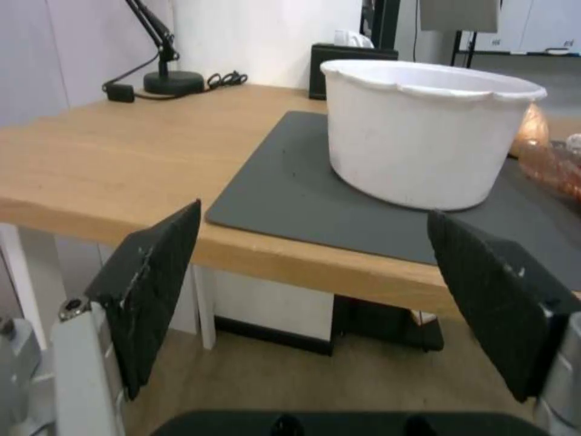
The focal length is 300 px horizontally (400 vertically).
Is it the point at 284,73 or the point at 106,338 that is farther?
the point at 284,73

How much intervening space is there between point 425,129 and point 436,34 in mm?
2688

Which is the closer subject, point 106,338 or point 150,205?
point 106,338

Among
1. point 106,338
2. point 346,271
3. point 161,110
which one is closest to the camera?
point 106,338

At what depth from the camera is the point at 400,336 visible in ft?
3.97

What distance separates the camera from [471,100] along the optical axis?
24.5cm

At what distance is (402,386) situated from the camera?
1085 mm

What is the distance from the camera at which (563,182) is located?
333 millimetres

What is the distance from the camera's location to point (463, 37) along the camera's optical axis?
7.560 ft

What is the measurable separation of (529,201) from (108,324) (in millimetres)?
421

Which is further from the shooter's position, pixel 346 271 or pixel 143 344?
pixel 346 271

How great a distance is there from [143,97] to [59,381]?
0.66 metres

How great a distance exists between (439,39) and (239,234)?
279.1cm

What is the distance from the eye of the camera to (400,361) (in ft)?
3.82

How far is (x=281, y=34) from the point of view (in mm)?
809

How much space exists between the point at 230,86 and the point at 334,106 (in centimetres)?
57.2

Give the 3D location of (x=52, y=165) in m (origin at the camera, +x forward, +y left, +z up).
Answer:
(0.371, 0.301, 0.051)

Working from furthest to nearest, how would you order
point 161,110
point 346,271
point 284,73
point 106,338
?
point 284,73
point 161,110
point 346,271
point 106,338

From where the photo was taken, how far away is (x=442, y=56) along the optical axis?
2.51 m

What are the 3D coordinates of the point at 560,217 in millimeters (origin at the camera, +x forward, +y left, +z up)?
(315, -290, 2)

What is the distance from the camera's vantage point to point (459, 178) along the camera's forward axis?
29.2 centimetres

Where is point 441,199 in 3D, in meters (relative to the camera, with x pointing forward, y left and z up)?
(0.302, -0.156, 0.016)

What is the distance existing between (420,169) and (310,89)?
1.608 feet
